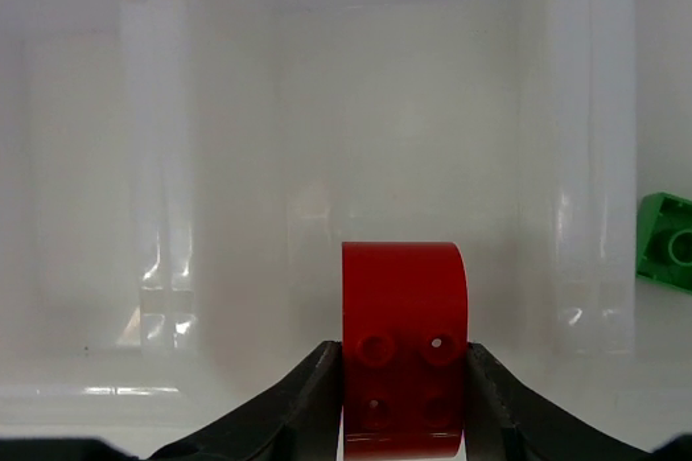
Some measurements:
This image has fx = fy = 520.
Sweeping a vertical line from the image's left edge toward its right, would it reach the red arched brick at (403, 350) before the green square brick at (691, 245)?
yes
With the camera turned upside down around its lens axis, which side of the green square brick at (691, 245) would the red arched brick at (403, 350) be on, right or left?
right
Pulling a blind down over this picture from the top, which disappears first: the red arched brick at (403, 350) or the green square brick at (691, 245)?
the green square brick
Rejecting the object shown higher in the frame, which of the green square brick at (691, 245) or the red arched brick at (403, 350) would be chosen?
the red arched brick
